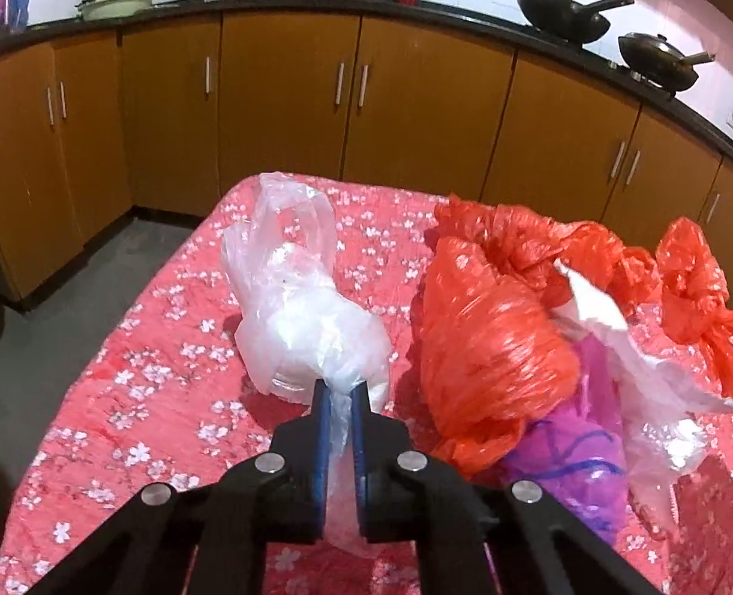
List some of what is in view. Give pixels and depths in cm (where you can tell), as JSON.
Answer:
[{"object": "red plastic bag", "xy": [487, 340], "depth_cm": 12.8}, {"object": "purple bag", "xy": [571, 453], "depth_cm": 10.0}, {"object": "red flowered cloth", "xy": [151, 387], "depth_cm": 16.0}, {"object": "white bag", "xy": [607, 320], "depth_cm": 15.3}, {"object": "clear plastic bag", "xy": [296, 298]}]

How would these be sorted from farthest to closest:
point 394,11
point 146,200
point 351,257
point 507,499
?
point 146,200, point 394,11, point 351,257, point 507,499

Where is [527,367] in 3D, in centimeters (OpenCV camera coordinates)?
(5.7, 2.5, 12.0)

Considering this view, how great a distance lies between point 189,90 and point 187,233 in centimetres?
49.5

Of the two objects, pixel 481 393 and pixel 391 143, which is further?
pixel 391 143

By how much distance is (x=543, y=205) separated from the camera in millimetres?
908

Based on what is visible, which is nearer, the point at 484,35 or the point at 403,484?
the point at 403,484

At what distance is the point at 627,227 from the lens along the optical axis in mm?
885

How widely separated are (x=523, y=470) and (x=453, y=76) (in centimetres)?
88.1

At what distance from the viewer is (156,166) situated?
1.00 m

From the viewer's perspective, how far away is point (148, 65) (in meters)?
0.79

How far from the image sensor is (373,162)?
0.92 meters

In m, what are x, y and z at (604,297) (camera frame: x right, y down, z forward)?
(0.130, 0.000, 0.171)

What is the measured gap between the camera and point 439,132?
843 mm

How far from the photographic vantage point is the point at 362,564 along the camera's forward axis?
4.56 inches

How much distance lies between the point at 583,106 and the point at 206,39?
100.0 cm

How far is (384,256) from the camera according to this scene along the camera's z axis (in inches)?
11.14

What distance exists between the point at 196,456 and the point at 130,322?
0.10 meters
